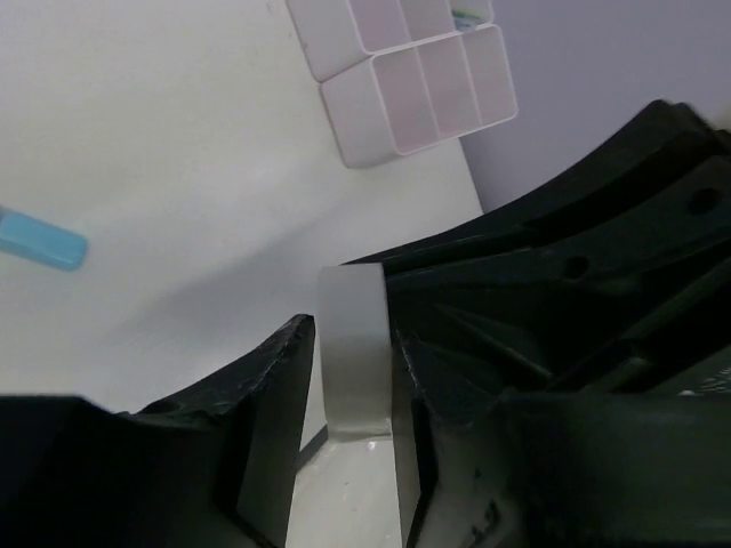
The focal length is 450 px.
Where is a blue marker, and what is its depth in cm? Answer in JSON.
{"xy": [31, 239], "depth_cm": 25.6}
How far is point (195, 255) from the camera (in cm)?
34.4
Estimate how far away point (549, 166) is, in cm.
64.3
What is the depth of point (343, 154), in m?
0.47
